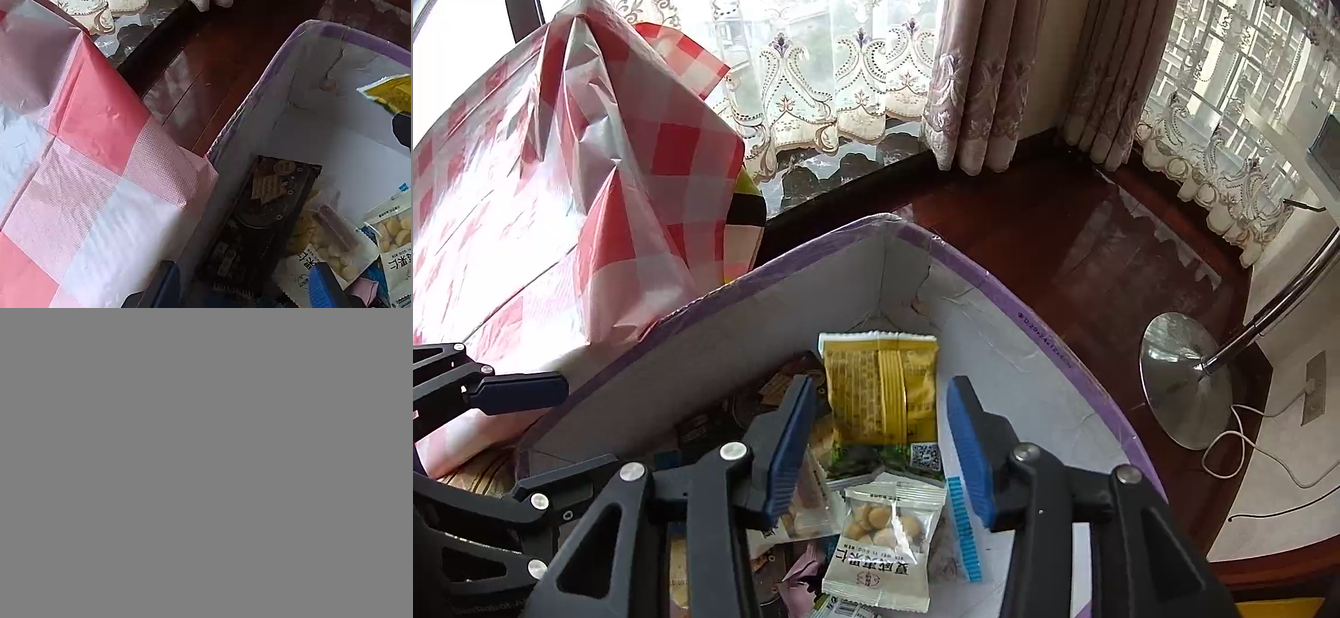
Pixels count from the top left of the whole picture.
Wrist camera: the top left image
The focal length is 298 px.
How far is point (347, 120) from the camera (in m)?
0.300
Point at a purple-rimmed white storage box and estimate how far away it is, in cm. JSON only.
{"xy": [299, 51], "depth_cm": 22.2}
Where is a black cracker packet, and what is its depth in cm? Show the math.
Pixel: (257, 225)
Opposite edges: (226, 288), (294, 161)
Apparent size = √((294 - 226)² + (288 - 161)²) = 144 px
True size ≈ 12.4 cm
Depth = focal length × true size / apparent size = 298 × 12.4 / 144 = 25.7 cm
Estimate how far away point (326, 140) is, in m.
0.301
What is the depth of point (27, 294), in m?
0.105
